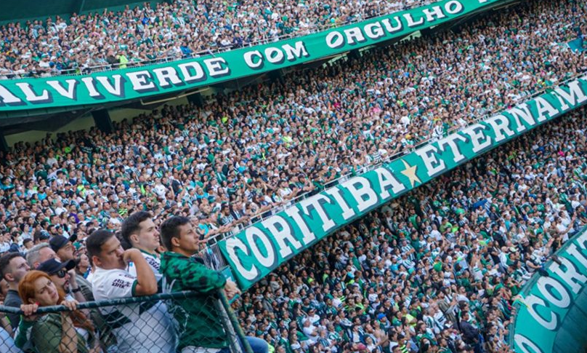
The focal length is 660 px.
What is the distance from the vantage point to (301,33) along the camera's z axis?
25197 millimetres

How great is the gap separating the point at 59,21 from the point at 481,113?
1547cm

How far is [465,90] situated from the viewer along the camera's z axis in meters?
26.0

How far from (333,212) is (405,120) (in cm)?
732

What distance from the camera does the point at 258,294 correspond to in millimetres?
14949

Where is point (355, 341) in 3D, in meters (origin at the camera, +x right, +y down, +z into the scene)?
(1.23, 3.27, 13.06)

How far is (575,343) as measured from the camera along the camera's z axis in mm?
15883

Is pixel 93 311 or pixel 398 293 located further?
pixel 398 293

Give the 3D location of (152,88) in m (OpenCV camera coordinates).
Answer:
(-4.36, -2.72, 20.37)

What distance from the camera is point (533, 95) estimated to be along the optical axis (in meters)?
25.9

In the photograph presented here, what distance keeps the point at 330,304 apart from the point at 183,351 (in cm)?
1108

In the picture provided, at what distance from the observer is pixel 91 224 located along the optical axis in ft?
42.5

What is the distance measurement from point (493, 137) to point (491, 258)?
7.03 metres

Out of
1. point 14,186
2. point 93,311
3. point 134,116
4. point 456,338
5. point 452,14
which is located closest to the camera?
point 93,311

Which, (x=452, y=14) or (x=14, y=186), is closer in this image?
(x=14, y=186)

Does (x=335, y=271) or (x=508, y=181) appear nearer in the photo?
(x=335, y=271)

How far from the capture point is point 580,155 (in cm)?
2425

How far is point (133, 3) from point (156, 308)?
24836 mm

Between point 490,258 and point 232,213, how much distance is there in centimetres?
691

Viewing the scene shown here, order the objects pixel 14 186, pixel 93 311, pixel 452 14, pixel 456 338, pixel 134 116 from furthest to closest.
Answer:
pixel 452 14
pixel 134 116
pixel 14 186
pixel 456 338
pixel 93 311

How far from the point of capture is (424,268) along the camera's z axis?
53.3 ft

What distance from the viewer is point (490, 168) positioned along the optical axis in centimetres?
2349

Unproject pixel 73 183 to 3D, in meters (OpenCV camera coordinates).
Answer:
(-5.59, 0.18, 16.66)
